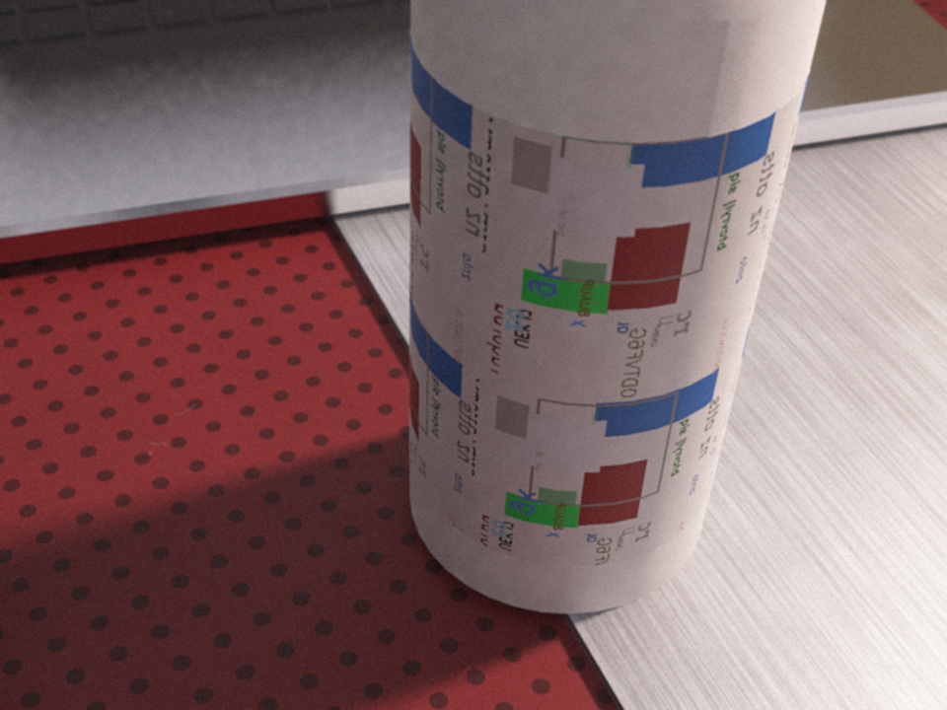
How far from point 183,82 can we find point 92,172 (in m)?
0.050

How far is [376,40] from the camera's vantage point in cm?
39.9

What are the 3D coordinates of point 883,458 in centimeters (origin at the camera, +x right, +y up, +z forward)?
(9.2, -2.3, 29.0)

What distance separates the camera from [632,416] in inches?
8.65

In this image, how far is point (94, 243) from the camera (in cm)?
33.2

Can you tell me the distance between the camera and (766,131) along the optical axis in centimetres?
19.1

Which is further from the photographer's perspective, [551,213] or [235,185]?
[235,185]

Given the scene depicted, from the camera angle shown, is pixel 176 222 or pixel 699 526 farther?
pixel 176 222

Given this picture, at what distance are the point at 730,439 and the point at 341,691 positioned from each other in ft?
0.350

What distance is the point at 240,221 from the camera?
341mm

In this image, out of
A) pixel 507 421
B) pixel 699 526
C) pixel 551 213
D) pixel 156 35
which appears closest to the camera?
pixel 551 213

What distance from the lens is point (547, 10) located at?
0.171 metres

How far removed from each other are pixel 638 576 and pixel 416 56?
11.3 cm

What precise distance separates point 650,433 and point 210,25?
0.793ft

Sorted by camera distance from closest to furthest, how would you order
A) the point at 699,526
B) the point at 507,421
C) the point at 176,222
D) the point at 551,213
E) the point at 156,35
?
the point at 551,213 → the point at 507,421 → the point at 699,526 → the point at 176,222 → the point at 156,35

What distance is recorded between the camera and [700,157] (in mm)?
186

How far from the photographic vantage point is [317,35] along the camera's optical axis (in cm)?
40.1

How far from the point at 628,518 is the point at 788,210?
0.153 meters

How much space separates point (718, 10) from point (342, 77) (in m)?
0.226

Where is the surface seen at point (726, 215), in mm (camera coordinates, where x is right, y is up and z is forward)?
(39, 21, 197)

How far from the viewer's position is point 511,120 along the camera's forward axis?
0.607 ft

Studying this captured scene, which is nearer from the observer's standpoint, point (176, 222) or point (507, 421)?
point (507, 421)

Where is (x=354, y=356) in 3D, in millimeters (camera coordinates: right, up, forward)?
(-29, 0, 314)
